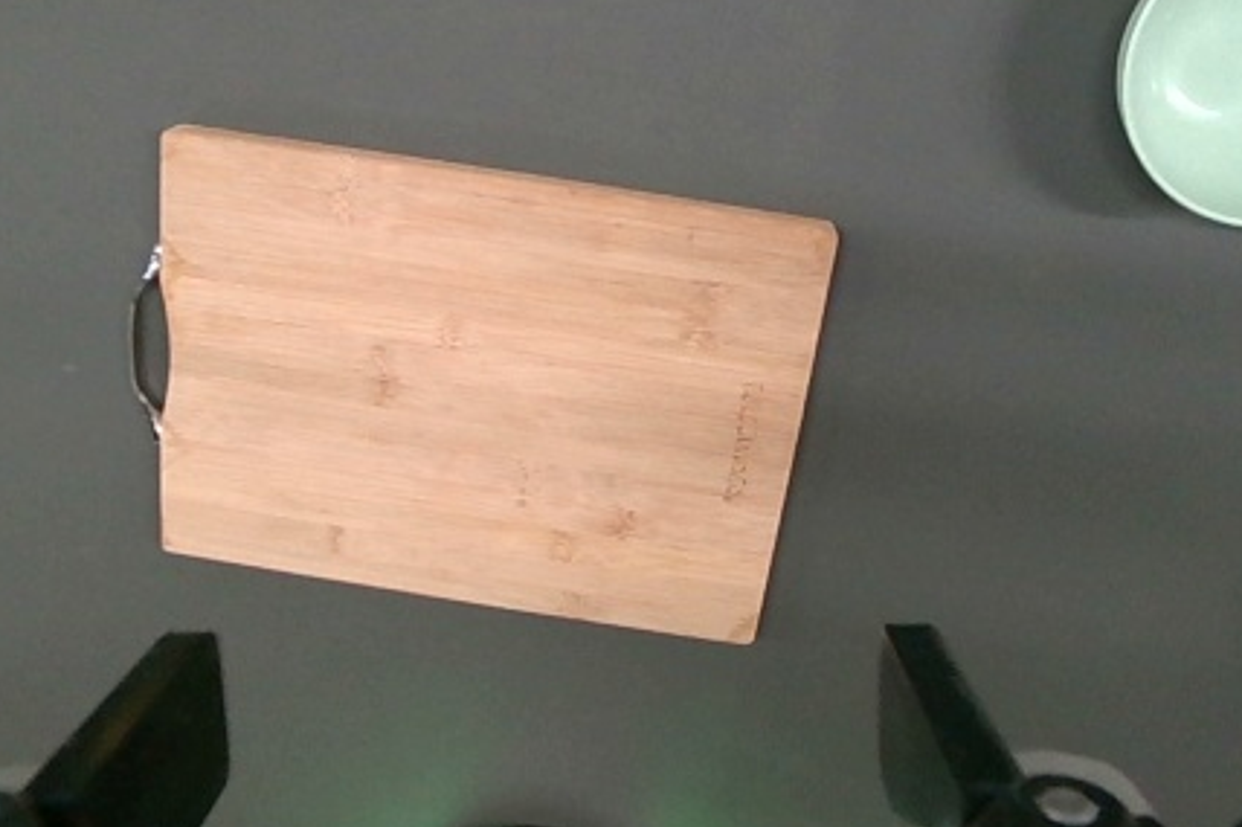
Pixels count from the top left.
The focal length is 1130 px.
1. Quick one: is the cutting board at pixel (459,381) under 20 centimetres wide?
nope
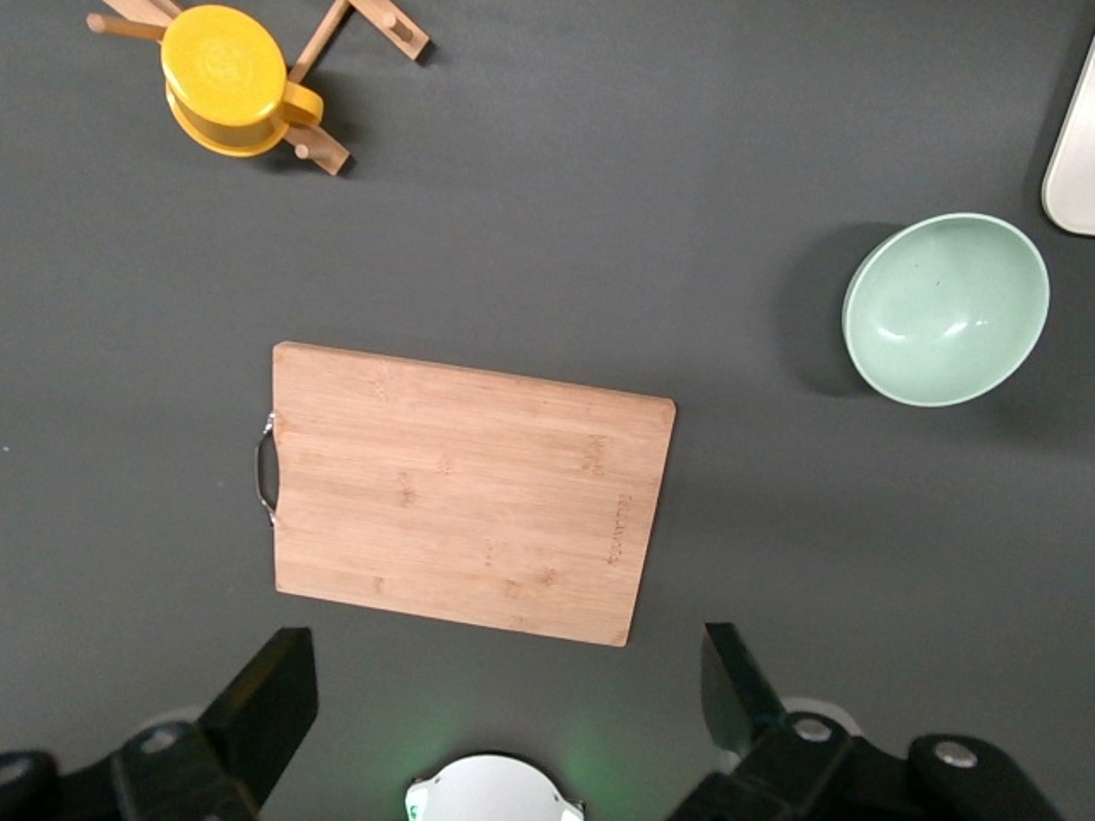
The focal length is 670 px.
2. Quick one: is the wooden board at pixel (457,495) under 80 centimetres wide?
yep
